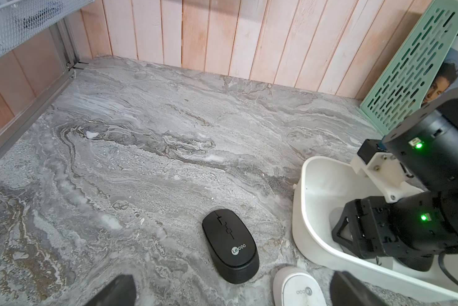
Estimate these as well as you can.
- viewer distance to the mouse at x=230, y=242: 26.4 centimeters.
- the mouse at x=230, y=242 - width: 5.8 centimeters.
